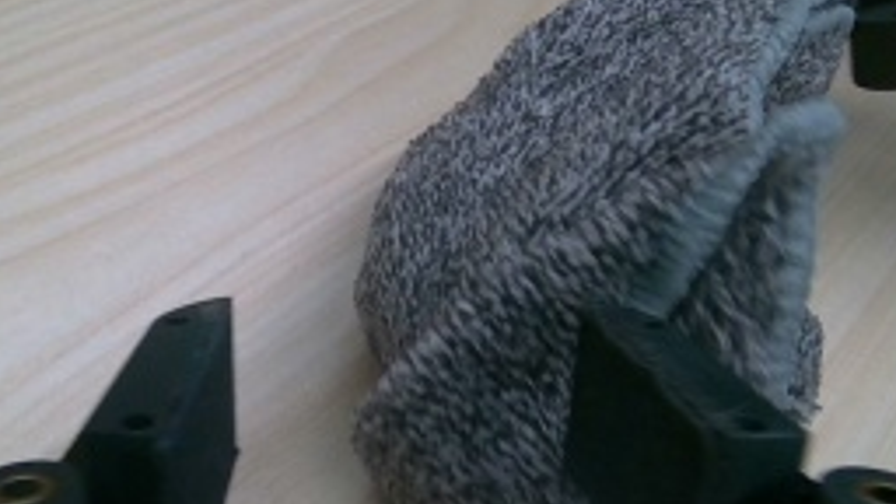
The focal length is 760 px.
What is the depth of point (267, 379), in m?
0.164
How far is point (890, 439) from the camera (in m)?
0.197
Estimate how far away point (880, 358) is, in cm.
21.1
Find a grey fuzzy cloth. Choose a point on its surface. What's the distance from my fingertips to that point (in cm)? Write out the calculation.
Where the fingertips would meet: pixel (408, 365), depth ≈ 11.2 cm
Grey fuzzy cloth: pixel (610, 183), depth ≈ 11.8 cm
Ahead = object depth - fingertip depth = 11.8 - 11.2 = 0.6 cm
Right of the fingertips ≈ 3.2 cm
Down from the fingertips ≈ -2.8 cm
Distance = sqrt(ahead^2 + right^2 + down^2) = sqrt(0.6^2 + 3.2^2 + (-2.8)^2) = 4.3 cm
